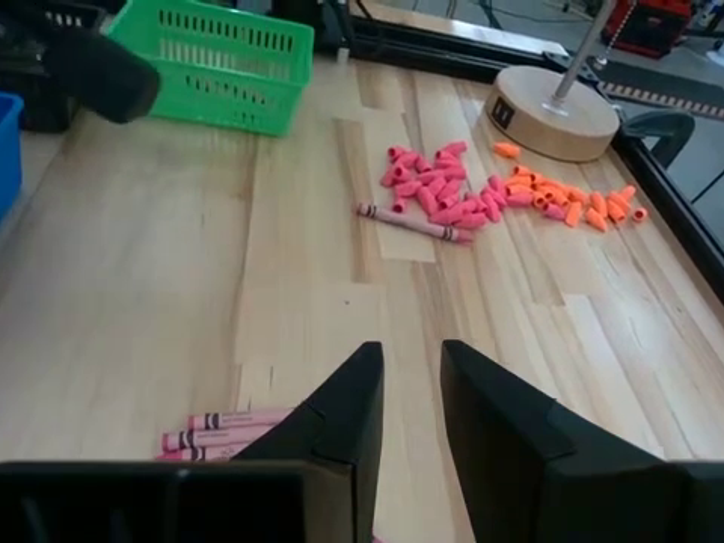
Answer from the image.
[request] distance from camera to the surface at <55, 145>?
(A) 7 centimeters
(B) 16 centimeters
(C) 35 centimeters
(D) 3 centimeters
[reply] (C)
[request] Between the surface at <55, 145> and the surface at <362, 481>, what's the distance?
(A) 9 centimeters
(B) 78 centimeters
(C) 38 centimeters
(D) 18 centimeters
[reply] (C)
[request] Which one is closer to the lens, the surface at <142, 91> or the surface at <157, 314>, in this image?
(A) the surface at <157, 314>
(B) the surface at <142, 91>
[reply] (B)
